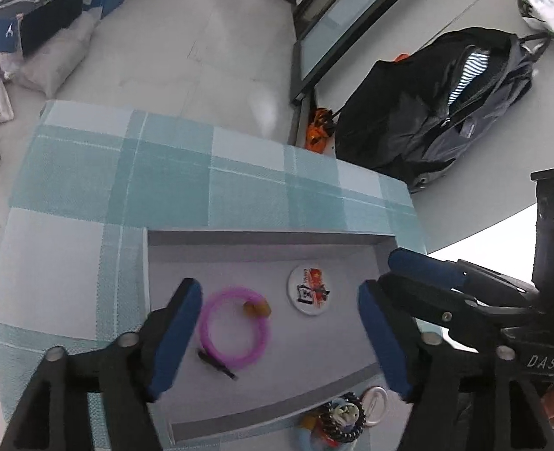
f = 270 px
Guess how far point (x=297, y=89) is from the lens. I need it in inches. 39.9 inches
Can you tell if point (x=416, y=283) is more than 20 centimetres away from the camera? nope
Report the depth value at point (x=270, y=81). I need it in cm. 104.9 centimetres
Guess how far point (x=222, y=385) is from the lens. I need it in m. 0.152 metres
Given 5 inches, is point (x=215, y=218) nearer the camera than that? nope
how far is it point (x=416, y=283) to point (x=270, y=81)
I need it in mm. 1133 millimetres
